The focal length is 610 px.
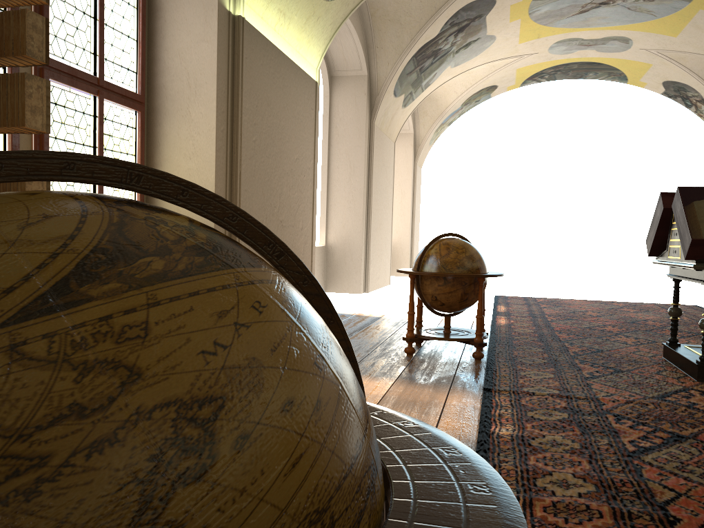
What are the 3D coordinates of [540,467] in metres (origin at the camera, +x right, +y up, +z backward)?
(1.11, -1.19, -3.56)

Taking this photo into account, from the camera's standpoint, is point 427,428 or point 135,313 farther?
point 427,428

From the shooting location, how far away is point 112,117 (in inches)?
262

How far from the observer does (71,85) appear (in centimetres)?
593

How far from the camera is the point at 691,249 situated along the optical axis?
5.82 m

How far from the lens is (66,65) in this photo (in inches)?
231

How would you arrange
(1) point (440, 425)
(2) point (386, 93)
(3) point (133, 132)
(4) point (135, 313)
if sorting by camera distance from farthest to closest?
(2) point (386, 93)
(3) point (133, 132)
(1) point (440, 425)
(4) point (135, 313)

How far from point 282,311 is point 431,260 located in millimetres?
6383

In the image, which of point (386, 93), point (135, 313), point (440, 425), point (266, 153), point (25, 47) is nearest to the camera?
point (135, 313)

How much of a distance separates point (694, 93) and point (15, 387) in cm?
2377

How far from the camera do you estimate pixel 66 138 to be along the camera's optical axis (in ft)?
19.6

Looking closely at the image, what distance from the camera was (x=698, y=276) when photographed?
6.17m

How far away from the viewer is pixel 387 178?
1723 centimetres

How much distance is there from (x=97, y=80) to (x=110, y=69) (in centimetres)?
36

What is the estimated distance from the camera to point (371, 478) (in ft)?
2.49

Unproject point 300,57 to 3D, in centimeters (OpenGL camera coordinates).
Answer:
(-80, 323, -964)

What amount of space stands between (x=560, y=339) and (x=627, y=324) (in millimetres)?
2628

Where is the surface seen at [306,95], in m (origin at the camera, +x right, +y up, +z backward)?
(-0.74, 2.73, -9.97)

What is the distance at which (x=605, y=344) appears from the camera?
8.13 metres

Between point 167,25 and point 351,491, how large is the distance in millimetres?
7507

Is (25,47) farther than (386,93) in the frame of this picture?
No

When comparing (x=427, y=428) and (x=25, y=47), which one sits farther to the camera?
(x=25, y=47)

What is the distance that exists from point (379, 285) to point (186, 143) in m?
10.1
